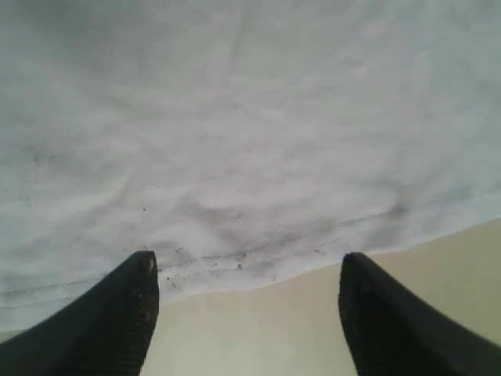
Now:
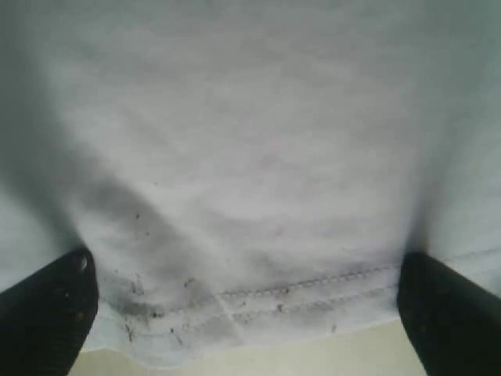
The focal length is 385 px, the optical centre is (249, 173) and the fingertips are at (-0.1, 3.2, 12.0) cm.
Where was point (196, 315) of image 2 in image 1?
[184, 270]
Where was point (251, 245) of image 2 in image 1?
[221, 225]
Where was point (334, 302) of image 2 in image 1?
[274, 260]
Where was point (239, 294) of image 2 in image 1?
[213, 258]
